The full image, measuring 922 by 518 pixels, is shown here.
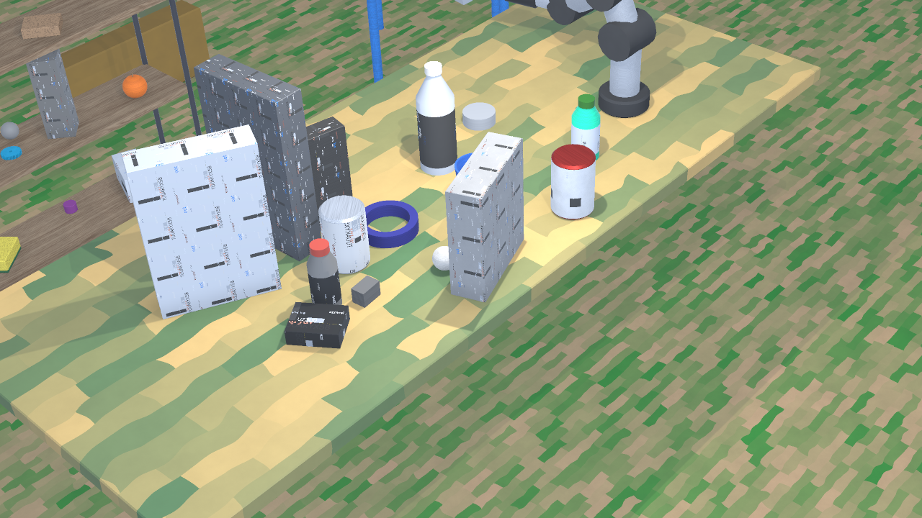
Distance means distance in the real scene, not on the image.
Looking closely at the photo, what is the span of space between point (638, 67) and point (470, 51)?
414mm

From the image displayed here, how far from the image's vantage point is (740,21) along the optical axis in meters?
3.978

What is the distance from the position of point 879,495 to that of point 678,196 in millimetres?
1055

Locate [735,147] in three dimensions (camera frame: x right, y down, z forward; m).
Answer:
(0.754, -0.306, 3.411)

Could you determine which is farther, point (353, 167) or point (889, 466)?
point (889, 466)

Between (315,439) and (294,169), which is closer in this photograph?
(315,439)

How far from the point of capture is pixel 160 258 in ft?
6.161

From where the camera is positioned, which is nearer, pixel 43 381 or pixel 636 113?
pixel 43 381

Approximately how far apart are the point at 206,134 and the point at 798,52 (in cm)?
245.8

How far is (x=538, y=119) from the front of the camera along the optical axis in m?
2.363

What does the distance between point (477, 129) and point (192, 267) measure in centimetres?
66.9

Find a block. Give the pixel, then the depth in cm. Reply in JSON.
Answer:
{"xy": [365, 291], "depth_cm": 193.7}

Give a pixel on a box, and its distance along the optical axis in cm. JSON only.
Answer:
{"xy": [276, 140], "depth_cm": 190.7}

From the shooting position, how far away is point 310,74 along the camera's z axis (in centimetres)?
381.8

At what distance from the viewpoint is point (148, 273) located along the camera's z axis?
6.688 feet

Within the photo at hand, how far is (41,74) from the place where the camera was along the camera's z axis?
9.646 ft

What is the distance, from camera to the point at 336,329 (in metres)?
1.869

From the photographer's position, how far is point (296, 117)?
1907mm

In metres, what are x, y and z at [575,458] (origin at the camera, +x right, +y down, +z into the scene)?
(0.234, 0.409, 2.543)
